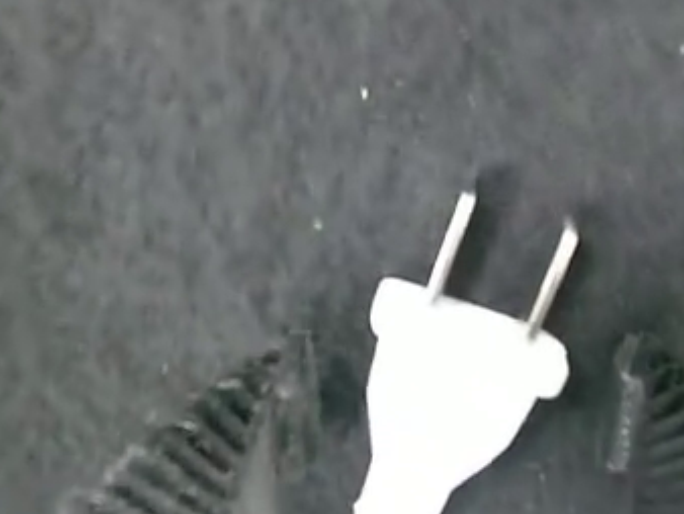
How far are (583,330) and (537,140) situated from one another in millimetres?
25

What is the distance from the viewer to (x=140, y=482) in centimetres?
9.8

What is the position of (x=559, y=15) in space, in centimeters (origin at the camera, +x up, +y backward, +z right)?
(2.7, -10.3, 2.5)

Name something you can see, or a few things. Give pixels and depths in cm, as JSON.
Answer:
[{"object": "plug", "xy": [446, 417], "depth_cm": 11.5}]

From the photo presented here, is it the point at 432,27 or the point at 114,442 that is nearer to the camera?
the point at 432,27

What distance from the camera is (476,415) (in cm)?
11.5

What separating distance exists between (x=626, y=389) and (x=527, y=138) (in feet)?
0.107

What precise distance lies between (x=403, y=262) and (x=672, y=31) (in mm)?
41

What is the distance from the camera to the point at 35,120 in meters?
0.114

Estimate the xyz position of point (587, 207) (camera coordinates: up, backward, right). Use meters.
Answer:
(0.006, -0.110, 0.030)

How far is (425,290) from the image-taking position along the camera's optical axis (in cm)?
11.5

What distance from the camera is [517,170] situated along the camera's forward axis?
0.109 m

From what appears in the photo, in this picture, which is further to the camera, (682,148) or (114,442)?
(114,442)

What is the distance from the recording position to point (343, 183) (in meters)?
0.113

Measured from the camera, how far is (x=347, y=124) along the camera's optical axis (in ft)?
0.361

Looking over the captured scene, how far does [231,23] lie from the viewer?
108mm
